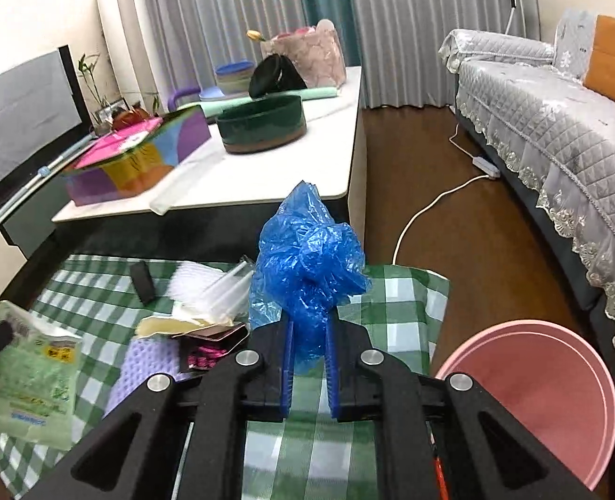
In this image, the depth of the crumpled blue plastic bag at x=308, y=258 is roughly 0.101 metres.
Measured from the camera, the surface at x=92, y=176 is 0.377 metres away.
The range from the camera to the pink bin at x=530, y=395 is 0.290 metres.
Measured point to point, the pink bin at x=530, y=395 and the crumpled blue plastic bag at x=308, y=258 are 0.434 metres apart.
The surface at x=274, y=23 sits 1.565 metres from the camera.
